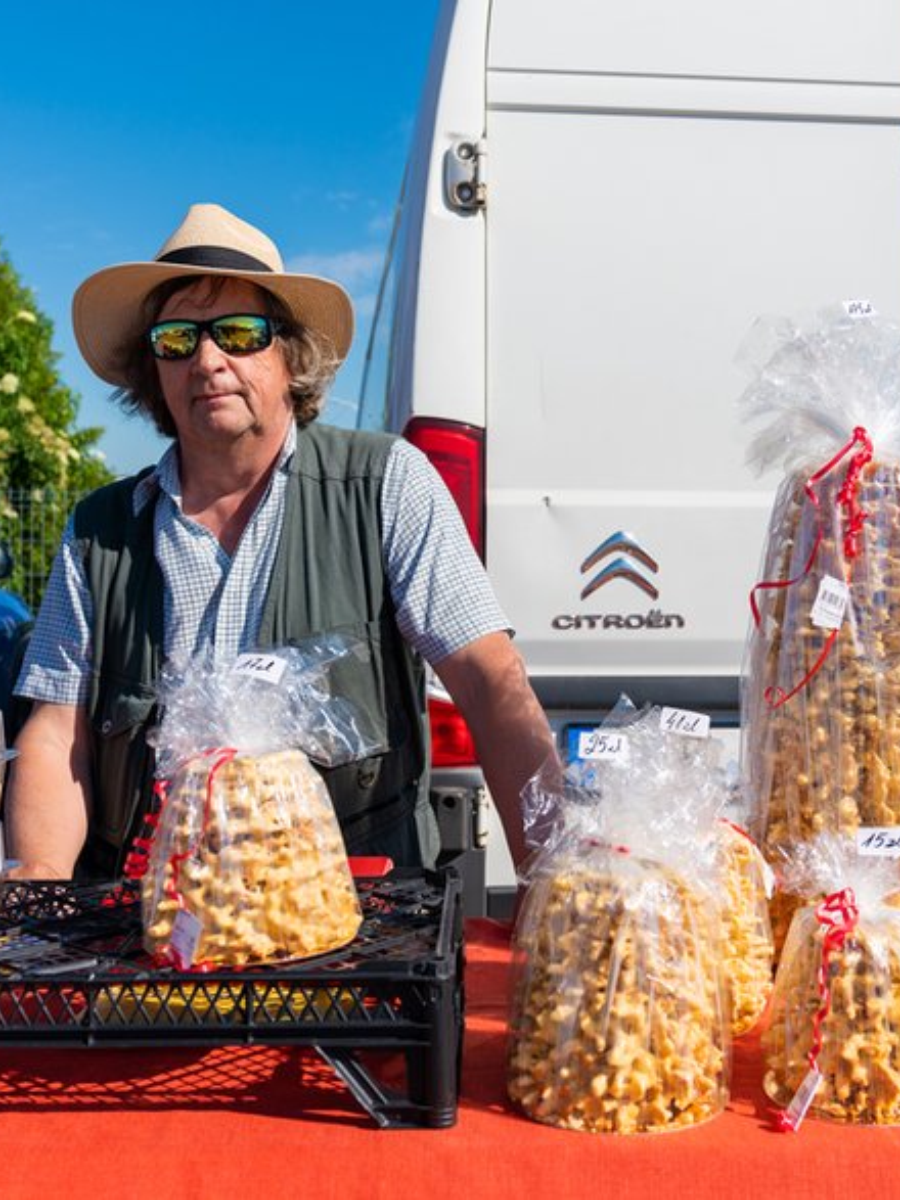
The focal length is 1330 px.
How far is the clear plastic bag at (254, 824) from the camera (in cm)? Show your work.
Endpoints: (260, 651), (246, 968)
Physical size ≈ 34.4 cm
Size in the image = √((260 - 246)² + (968 - 651)²) = 317 px
Distance = focal length × physical size / size in the image = 1330 × 34.4 / 317 = 144.3 cm
